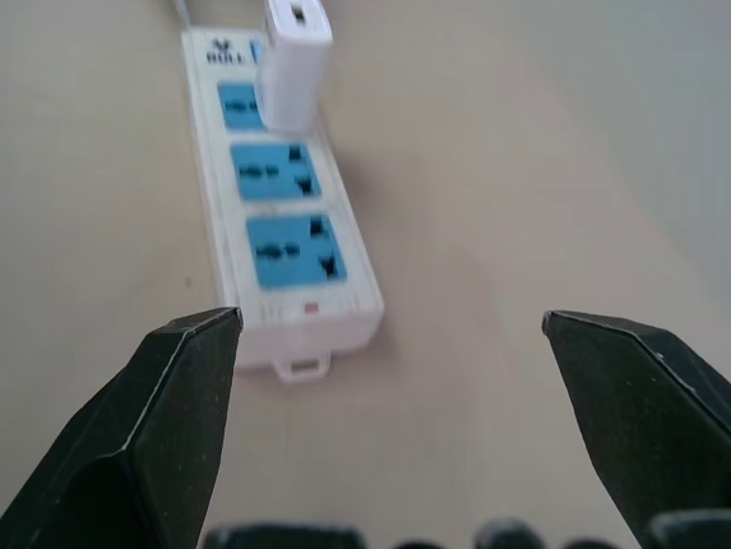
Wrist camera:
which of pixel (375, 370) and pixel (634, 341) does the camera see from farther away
pixel (375, 370)

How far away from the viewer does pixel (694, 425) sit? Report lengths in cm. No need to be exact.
6

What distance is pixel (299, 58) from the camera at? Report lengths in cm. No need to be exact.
20

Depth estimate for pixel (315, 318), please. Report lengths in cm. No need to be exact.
18

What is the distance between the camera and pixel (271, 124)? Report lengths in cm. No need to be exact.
22

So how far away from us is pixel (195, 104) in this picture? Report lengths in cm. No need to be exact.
22

